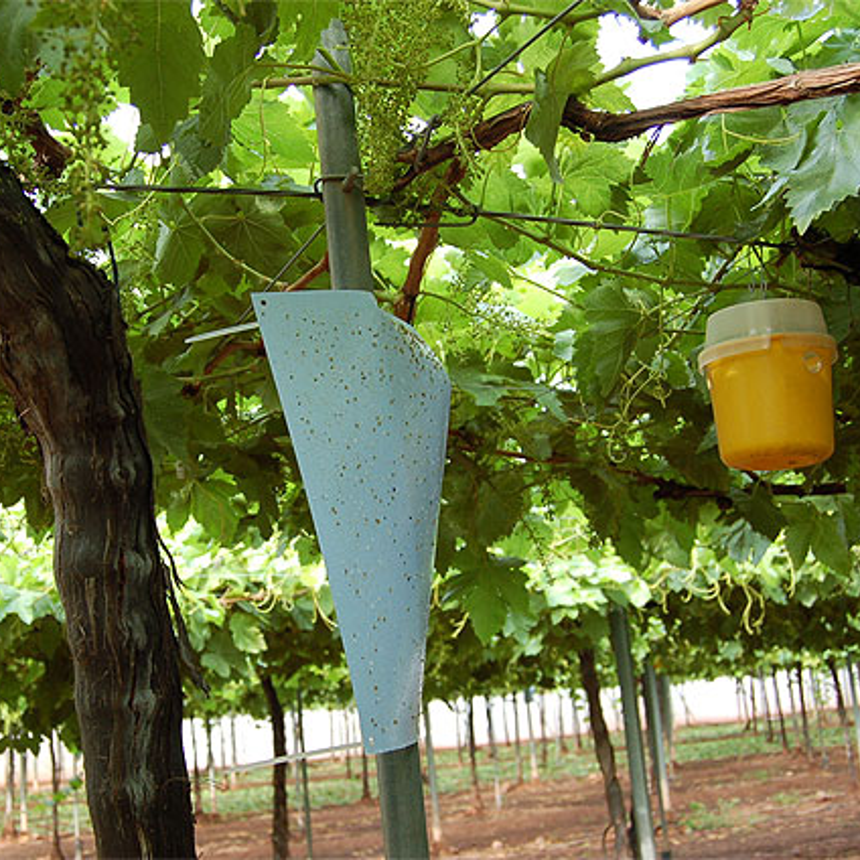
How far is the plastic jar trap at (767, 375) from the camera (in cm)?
214.5
